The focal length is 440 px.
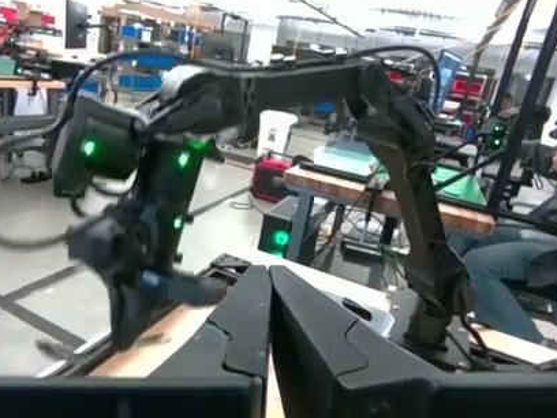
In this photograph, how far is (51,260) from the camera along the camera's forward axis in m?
2.462

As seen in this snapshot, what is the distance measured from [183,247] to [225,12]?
10.994ft

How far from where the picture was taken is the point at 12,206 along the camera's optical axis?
119.34 inches

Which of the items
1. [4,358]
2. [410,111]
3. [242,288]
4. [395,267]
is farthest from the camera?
[395,267]

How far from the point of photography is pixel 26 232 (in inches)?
106.79

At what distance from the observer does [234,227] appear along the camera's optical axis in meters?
3.406

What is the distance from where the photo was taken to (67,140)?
0.356 m

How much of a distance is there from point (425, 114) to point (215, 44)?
16.762 feet

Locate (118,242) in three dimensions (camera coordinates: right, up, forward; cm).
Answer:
(-13.3, -2.8, 35.4)

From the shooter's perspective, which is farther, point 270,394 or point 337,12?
point 337,12

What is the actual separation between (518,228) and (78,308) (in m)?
1.956

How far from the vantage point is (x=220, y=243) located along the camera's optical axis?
3.075 metres

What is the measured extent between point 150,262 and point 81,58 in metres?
4.242

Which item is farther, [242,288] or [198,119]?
[198,119]

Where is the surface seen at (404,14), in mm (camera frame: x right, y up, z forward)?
(1349, 2106, 4942)

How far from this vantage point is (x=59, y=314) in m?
1.999

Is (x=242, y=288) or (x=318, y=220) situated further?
(x=318, y=220)

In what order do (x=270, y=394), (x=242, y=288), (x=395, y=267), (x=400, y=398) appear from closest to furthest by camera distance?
(x=400, y=398)
(x=242, y=288)
(x=270, y=394)
(x=395, y=267)

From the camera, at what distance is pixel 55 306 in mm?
2049

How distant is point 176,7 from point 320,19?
1.667 meters

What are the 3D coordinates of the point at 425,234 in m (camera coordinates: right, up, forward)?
(0.191, -0.033, 0.607)

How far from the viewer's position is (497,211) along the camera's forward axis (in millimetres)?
1720

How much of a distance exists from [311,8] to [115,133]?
203.72 inches
